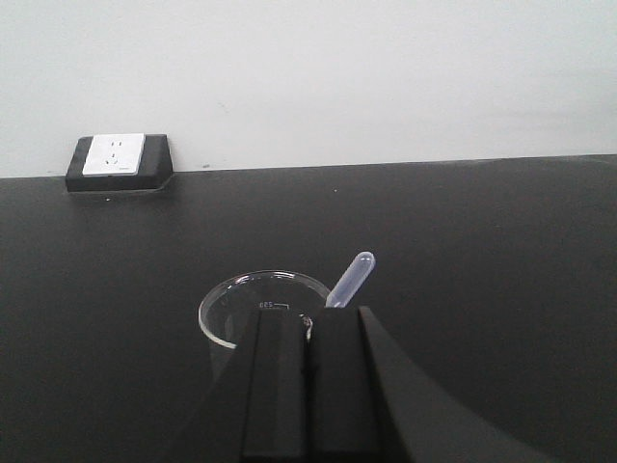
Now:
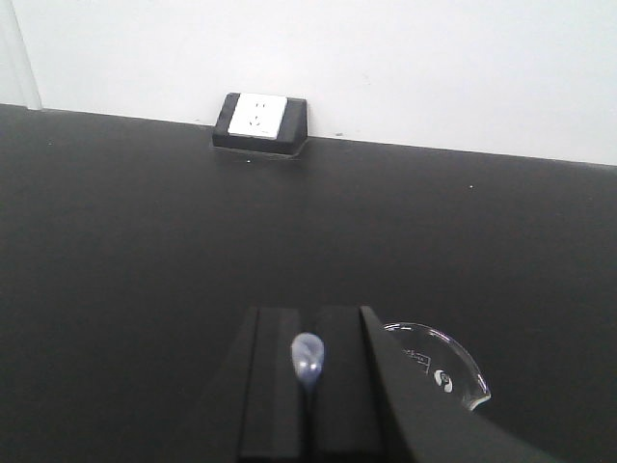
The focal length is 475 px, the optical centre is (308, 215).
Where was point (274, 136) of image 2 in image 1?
[134, 171]
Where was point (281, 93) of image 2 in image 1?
[138, 130]
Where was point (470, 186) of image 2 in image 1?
[335, 190]
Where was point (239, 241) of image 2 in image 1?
[97, 269]
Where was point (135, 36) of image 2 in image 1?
out of view
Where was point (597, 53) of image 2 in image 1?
[420, 62]
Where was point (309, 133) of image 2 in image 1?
[175, 169]
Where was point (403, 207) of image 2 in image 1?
[273, 215]
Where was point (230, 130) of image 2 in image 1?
[85, 172]
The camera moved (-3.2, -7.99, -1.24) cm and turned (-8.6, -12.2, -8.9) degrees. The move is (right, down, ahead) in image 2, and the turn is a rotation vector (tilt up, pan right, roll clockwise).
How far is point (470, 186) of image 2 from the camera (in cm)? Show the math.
In image 1: (335, 190)
Lens distortion: small
Corrected for the turn = (335, 190) rotated by (8.6, 12.2, 8.9) degrees = (450, 128)
Shift in y = 128 - 186 = -58 px
Pixels from centre = 128 - 215 = -87 px
Depth = (focal length * move down - pixels from centre * move ahead) / shift = (475 * (-7.99) - (-87) * (-1.24)) / (-58) = (-3795.25 - 107.88) / (-58) = -3903.13 / (-58) = 67.3 cm
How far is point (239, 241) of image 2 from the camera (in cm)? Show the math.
In image 1: (97, 269)
Lens distortion: small
Corrected for the turn = (97, 269) rotated by (8.6, 12.2, 8.9) degrees = (209, 173)
Shift in y = 173 - 241 = -68 px
Pixels from centre = 173 - 215 = -42 px
Depth = (focal length * move down - pixels from centre * move ahead) / shift = (475 * (-7.99) - (-42) * (-1.24)) / (-68) = (-3795.25 - 52.08) / (-68) = -3847.33 / (-68) = 56.6 cm
